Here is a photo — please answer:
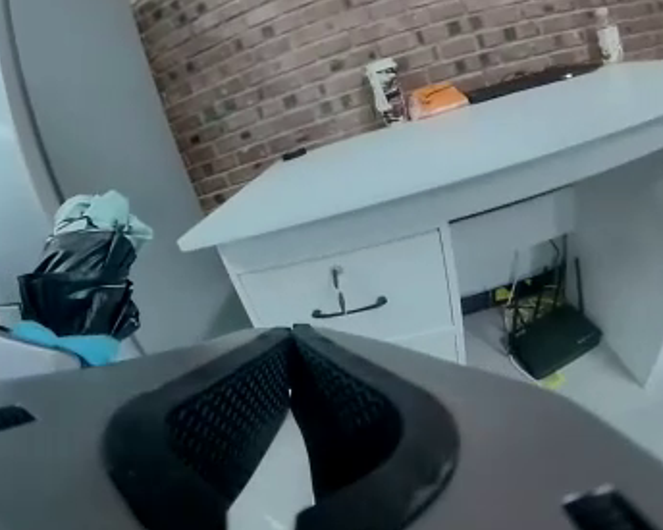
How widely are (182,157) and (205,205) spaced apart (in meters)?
0.197

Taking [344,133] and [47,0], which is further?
[344,133]

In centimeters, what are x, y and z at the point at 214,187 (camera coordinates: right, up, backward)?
(-40.4, 25.5, -93.2)

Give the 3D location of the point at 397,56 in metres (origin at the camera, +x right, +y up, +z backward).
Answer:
(0.212, 0.581, -0.693)

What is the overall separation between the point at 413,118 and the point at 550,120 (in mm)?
431

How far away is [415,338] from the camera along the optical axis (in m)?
0.480

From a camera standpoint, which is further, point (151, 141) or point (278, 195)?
point (151, 141)

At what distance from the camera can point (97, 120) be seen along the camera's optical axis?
1.578 ft

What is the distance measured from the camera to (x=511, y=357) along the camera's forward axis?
2.844 ft

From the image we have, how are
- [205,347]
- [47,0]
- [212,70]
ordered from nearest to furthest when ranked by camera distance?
[205,347], [47,0], [212,70]

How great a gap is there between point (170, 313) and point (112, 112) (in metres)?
0.536

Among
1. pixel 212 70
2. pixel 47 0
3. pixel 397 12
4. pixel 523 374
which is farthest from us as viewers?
pixel 523 374

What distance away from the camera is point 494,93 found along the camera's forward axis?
26.07 inches

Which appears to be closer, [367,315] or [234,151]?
[367,315]

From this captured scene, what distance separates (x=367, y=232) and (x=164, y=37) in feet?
3.098

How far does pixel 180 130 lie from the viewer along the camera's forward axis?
0.830 metres

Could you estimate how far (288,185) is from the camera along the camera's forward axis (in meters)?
0.498

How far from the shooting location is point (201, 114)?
2.627 ft

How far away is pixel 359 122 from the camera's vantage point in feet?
2.621

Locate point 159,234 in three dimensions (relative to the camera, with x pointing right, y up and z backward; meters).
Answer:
(-0.453, 0.063, -0.693)

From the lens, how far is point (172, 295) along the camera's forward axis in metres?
0.718

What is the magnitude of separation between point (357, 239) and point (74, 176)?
0.551 metres

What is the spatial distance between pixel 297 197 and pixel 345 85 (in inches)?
21.31
